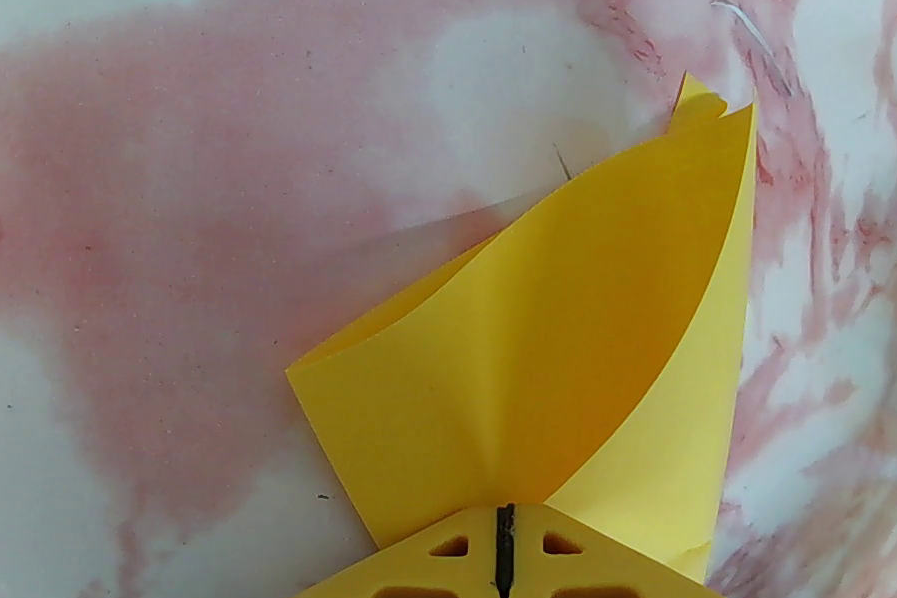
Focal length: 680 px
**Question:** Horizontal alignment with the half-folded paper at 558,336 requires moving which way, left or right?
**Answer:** right

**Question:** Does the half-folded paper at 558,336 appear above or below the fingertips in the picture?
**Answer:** above

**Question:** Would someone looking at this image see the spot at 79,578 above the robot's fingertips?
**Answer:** no

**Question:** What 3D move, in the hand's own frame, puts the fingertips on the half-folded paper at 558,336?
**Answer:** right 1.3 cm, up 2.8 cm and forward 0.7 cm

